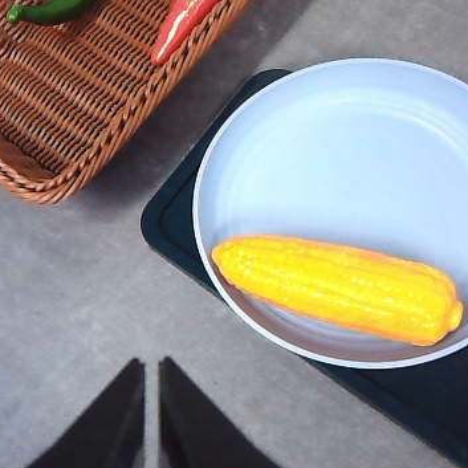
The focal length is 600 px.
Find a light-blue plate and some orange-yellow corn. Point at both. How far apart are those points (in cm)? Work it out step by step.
Light-blue plate: pixel (378, 154), depth ≈ 39.2 cm
Orange-yellow corn: pixel (359, 289), depth ≈ 32.2 cm
Difference across the image ≈ 9.0 cm
Depth difference = 39.2 − 32.2 = 7.0 cm
Total distance = √(difference across the image² + depth difference²) = √(9.0² + 7.0²) = 11.4 cm
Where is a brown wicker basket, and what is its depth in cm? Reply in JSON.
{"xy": [39, 104], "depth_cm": 46.4}
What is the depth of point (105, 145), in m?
0.38
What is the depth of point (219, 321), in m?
0.38
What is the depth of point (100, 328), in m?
0.39
